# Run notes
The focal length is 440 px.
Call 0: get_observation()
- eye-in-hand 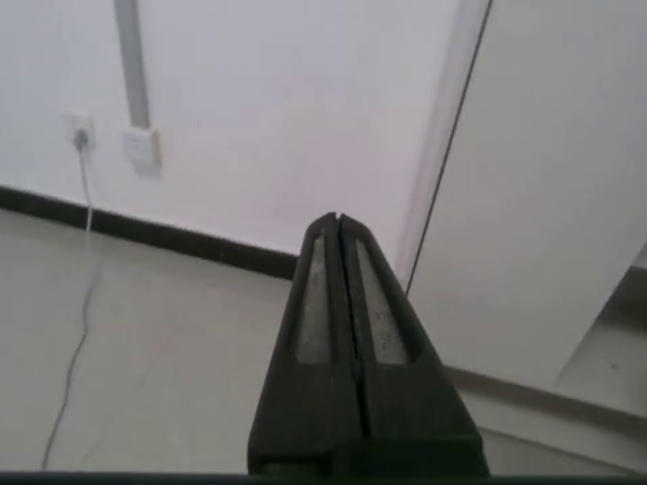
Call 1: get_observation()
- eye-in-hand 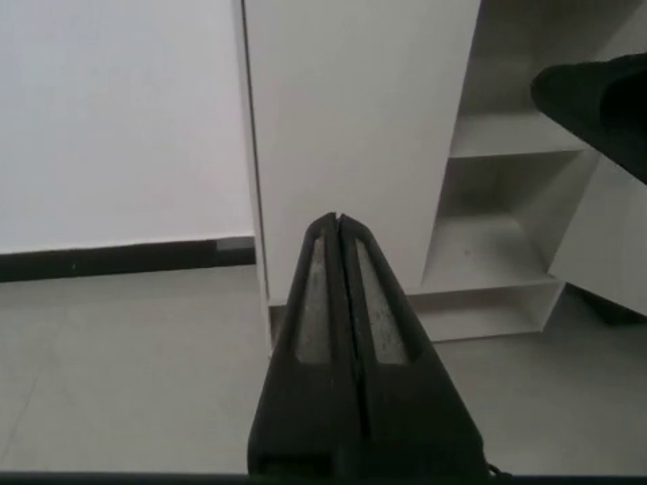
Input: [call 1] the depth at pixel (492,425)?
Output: Its depth is about 64.8 cm.
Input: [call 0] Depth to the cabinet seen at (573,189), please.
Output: Looks like 46.0 cm.
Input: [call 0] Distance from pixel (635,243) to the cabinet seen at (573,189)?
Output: Around 9.7 cm.
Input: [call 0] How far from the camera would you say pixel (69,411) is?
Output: The depth is 64.7 cm.
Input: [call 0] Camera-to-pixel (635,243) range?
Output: Roughly 48.0 cm from the viewpoint.
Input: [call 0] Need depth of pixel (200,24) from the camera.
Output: Estimated at 67.6 cm.
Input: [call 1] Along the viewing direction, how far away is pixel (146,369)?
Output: Its depth is about 66.7 cm.
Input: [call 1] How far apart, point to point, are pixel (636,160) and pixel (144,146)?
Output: Best guess: 62.3 cm.
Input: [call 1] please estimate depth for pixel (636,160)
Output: I'd estimate 31.3 cm.
